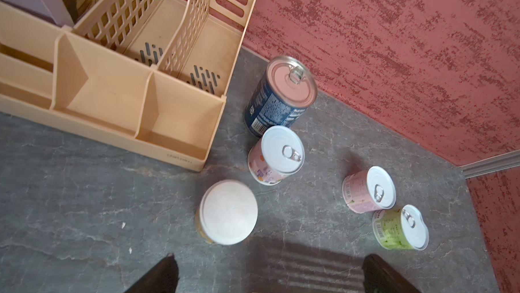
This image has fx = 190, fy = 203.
The left-right offset of the blue can with respect to the end effector is 2.1cm right.
Ignoring sideways offset, the blue can is ahead of the fingertips along the approach axis by 21.5cm.
